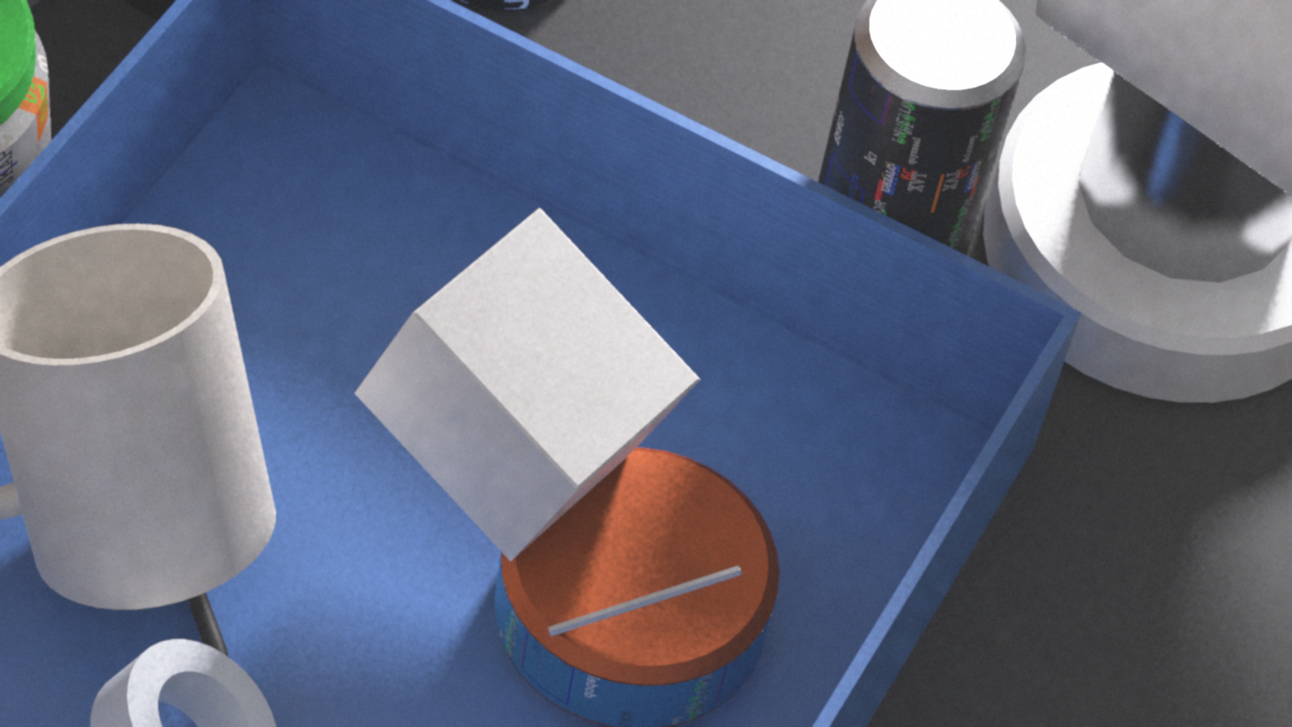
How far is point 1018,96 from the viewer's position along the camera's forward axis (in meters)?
1.226

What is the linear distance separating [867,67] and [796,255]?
0.292 feet

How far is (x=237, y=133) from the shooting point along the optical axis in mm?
1174

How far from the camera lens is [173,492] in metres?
1.004

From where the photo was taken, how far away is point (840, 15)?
123.9 centimetres

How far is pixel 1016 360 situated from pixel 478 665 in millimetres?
197

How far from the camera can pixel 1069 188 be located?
1.158 m

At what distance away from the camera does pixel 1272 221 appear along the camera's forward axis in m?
1.123

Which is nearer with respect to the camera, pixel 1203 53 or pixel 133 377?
pixel 133 377

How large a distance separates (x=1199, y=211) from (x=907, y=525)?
0.450 ft

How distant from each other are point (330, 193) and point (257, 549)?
0.556ft

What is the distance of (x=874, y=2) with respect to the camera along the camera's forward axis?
1.064 m

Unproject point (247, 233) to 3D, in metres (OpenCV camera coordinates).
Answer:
(-0.132, -0.043, 1.150)

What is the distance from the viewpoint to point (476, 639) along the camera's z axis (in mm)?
1068

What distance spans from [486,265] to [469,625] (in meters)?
0.127

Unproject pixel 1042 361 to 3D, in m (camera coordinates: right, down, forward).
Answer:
(0.121, -0.001, 1.064)

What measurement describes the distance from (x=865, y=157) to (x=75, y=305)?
246 millimetres

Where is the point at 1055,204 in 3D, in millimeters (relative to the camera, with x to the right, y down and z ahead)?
(136, -53, 1153)

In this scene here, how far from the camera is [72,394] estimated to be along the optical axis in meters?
0.980

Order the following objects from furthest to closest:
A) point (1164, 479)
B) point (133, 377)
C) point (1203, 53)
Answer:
point (1164, 479), point (1203, 53), point (133, 377)

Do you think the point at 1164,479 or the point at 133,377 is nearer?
the point at 133,377

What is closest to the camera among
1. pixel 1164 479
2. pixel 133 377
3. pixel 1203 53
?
pixel 133 377

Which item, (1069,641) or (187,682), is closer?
(187,682)
